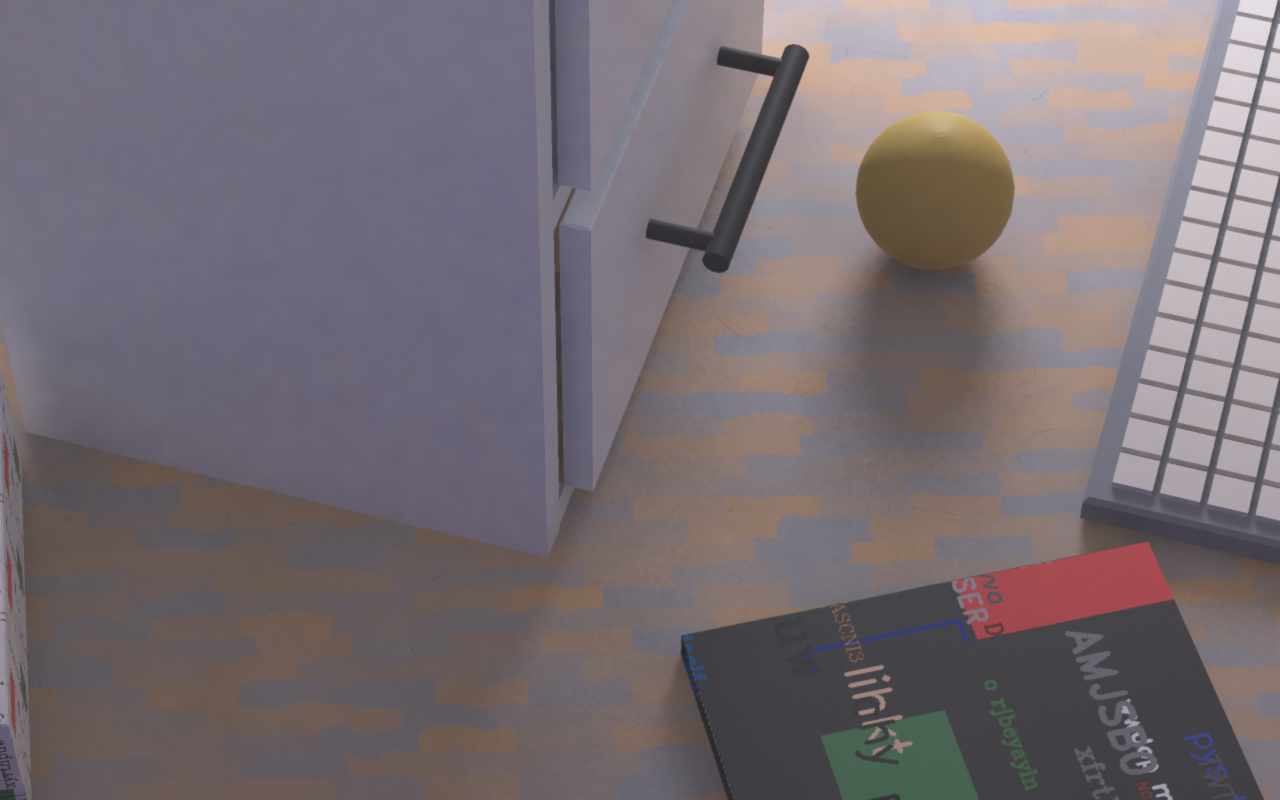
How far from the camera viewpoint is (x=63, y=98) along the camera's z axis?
1163 mm

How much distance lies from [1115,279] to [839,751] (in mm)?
281

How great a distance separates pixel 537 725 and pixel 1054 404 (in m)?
0.263

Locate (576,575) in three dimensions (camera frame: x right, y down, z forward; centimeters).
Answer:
(-2.5, 6.9, 127.8)

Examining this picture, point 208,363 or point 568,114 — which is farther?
point 208,363

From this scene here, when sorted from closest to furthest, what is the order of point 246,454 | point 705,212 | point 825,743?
point 825,743
point 246,454
point 705,212

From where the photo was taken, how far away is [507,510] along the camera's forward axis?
1.268 m

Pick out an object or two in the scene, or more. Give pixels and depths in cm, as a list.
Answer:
- ball (935, 190): 133.6 cm

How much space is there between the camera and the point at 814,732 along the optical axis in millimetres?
1214

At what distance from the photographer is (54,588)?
1272 millimetres

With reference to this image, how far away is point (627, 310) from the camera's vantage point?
4.160 feet

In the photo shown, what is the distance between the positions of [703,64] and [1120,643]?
11.18 inches

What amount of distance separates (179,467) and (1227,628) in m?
0.420

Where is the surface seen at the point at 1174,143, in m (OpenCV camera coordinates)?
(0.235, -0.113, 1.435)

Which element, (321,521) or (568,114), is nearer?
(568,114)

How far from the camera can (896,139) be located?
1349mm

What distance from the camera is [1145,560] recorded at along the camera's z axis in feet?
4.160

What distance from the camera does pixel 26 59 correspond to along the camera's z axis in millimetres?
1153
